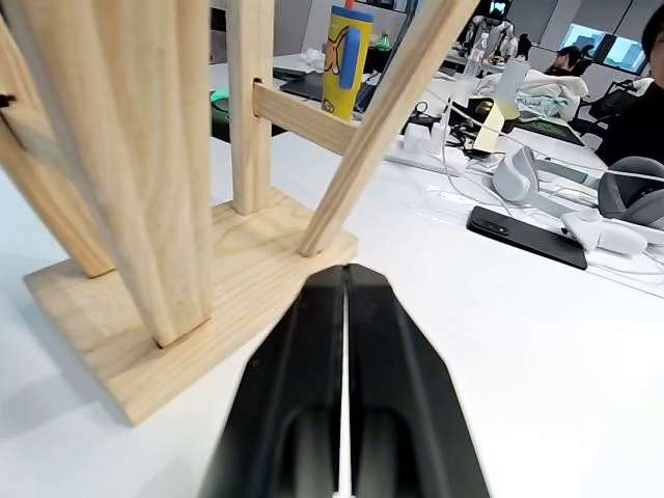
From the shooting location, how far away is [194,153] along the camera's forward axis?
13.1 centimetres

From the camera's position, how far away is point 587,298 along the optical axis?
1.202ft

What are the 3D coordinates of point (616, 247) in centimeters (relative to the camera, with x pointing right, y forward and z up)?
(40.6, 45.6, 2.5)

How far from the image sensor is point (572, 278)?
39.4 centimetres

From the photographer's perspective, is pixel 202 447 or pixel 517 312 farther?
pixel 517 312

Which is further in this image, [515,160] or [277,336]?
[515,160]

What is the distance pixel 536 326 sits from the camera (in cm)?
31.5

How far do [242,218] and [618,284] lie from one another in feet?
1.539

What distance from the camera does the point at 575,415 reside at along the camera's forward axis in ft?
0.800

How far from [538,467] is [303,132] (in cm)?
29.3

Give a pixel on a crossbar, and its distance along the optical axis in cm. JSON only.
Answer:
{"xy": [296, 116], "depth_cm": 24.9}

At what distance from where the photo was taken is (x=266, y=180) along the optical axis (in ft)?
1.047

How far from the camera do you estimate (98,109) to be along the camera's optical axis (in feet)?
0.312

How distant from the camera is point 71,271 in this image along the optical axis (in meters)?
0.231

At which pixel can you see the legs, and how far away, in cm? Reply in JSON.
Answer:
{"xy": [157, 157], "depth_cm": 11.9}

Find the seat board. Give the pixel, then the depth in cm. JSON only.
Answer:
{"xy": [135, 342], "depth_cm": 19.8}

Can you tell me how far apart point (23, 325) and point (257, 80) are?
0.830 feet

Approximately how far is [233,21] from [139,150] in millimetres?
182

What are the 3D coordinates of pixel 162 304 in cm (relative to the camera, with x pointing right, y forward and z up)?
(-9.6, 17.3, -2.2)

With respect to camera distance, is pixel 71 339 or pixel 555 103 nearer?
pixel 71 339
